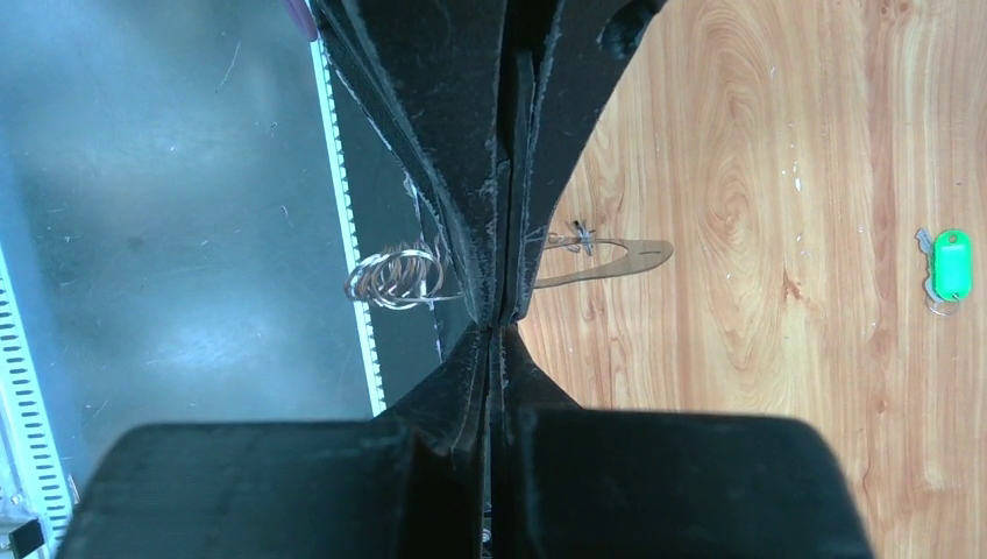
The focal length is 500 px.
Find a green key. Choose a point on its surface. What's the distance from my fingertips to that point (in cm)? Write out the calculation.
Where the fingertips would meet: pixel (468, 337), depth ≈ 14.9 cm
Green key: pixel (951, 249), depth ≈ 33.7 cm
Ahead = object depth - fingertip depth = 33.7 - 14.9 = 18.8 cm
Right of the fingertips ≈ 32.1 cm
Down from the fingertips ≈ -3.6 cm
Distance = √(ahead² + right² + down²) = √(18.8² + 32.1² + (-3.6)²) = 37.4 cm
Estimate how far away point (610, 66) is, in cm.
7.0
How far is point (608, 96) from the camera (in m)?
0.075
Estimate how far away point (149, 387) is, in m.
0.459
